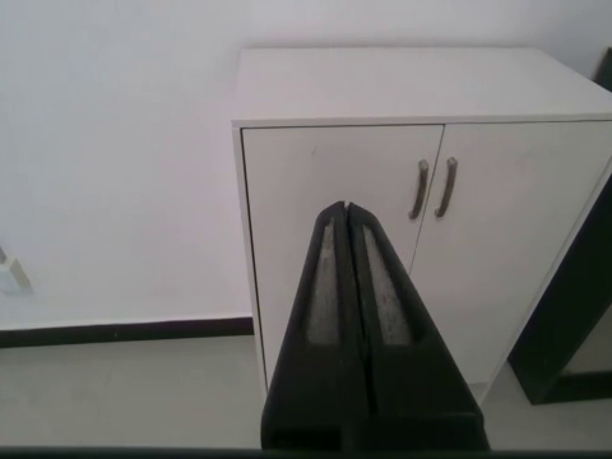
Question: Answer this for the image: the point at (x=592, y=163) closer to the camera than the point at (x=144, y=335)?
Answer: Yes.

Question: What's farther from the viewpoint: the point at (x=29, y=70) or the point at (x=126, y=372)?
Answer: The point at (x=126, y=372).

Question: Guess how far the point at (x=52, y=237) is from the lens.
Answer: About 847 millimetres.

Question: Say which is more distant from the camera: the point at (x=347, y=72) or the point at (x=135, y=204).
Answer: The point at (x=135, y=204).

